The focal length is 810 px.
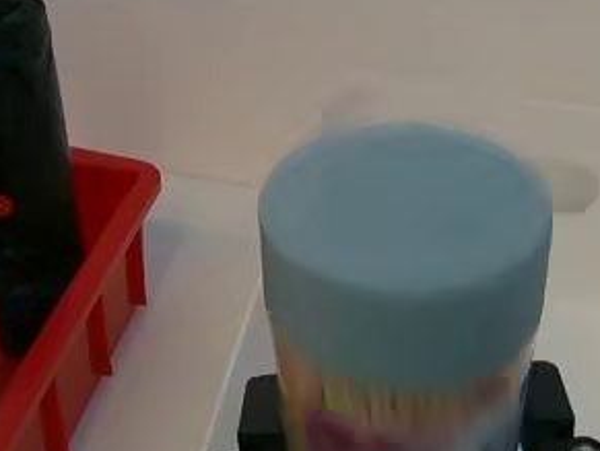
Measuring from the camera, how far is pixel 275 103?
47.0 centimetres

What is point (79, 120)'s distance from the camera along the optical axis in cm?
50.4

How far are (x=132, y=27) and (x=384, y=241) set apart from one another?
373 mm

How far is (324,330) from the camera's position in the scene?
12.2 cm

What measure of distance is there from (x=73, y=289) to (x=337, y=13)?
0.201 meters

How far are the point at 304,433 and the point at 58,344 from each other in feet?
0.601

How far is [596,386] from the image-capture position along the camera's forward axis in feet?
1.236

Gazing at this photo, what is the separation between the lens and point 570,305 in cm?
41.1

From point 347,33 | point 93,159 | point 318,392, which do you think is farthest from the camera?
point 347,33

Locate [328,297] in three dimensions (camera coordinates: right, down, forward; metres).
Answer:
(0.004, 0.010, 0.117)

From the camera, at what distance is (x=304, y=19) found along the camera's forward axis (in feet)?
1.421

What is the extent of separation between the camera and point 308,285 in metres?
0.118

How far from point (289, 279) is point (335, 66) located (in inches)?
13.39

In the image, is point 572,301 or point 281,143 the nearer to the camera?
point 572,301

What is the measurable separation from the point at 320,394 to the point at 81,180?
29.0 centimetres

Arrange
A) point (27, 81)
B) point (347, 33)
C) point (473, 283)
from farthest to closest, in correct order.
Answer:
1. point (347, 33)
2. point (27, 81)
3. point (473, 283)

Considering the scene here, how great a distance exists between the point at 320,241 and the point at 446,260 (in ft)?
0.060

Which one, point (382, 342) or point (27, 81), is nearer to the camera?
point (382, 342)

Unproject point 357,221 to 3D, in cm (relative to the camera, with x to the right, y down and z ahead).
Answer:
(0.9, -0.1, 12.1)

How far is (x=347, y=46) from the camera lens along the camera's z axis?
0.437 m

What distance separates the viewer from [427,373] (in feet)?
0.398

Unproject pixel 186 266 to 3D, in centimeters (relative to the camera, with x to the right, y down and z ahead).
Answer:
(-5.9, 2.1, 44.3)

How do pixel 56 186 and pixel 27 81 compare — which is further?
pixel 56 186
